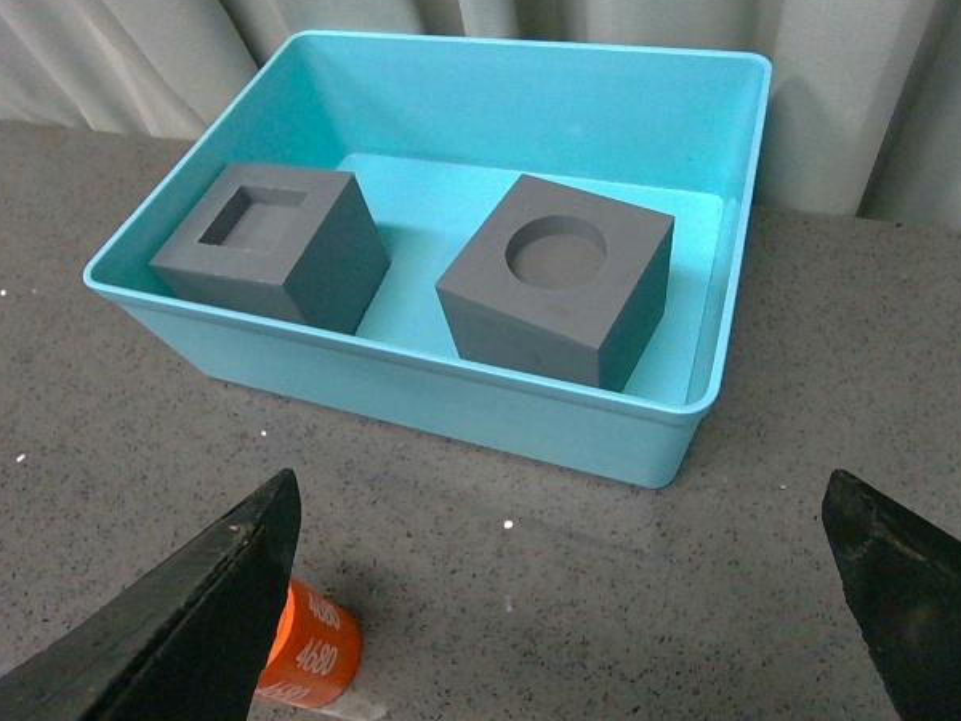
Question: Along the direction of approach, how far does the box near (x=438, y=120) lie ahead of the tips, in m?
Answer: Around 0.41 meters.

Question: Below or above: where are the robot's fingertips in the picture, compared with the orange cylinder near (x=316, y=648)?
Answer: Above.

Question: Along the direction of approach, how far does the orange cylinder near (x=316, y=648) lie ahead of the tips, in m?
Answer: Around 0.08 meters.

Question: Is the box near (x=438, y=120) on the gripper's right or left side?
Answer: Left.

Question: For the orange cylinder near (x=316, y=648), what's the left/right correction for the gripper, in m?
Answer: Left by 0.08 meters.

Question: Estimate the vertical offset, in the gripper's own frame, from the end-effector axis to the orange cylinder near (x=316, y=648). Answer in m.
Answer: Down by 0.16 meters.

